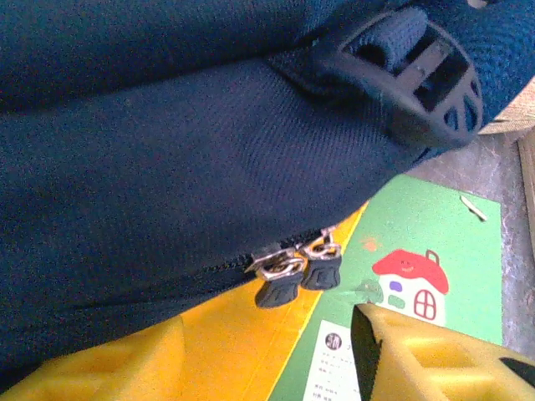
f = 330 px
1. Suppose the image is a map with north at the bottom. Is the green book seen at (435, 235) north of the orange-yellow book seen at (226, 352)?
No.
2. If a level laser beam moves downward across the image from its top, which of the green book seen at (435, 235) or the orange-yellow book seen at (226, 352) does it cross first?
The green book.
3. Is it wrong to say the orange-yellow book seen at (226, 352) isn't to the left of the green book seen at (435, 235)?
Yes.
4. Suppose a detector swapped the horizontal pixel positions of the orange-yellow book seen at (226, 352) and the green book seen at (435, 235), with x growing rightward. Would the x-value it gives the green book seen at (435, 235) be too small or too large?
Too small.
